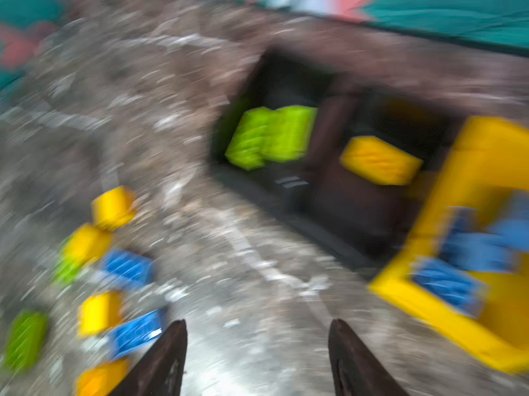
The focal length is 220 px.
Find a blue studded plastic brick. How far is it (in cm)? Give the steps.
Position in the image: (138, 333)
Opposite edges: (112, 344), (164, 322)
Size in pixels = sqrt((164 - 112)^2 + (344 - 322)^2) = 56 px
Real size ≈ 6.9 cm
Depth = focal length * real size / size in pixels = 220 * 6.9 / 56 = 27.1 cm
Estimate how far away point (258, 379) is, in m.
0.26
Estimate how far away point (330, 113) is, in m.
0.23
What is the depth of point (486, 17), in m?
0.30
